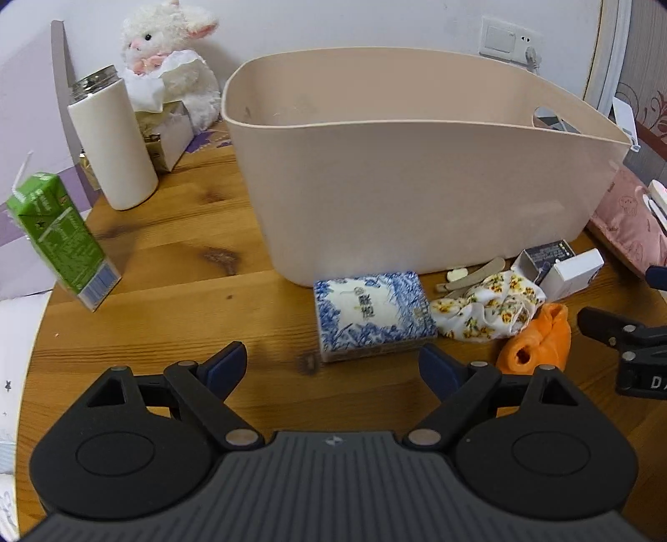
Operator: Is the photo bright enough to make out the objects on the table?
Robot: Yes, the scene is well lit and the objects on the table are easy to see.
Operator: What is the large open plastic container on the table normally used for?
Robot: It is normally used for storing or carrying household items.
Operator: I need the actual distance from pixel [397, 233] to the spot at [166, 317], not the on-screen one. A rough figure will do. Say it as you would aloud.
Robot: One hundred sixty-one millimetres
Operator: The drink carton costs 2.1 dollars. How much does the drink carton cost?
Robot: 2.1 dollars
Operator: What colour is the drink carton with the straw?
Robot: Mostly green
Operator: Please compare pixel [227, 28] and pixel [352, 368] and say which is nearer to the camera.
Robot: Pixel [352, 368]
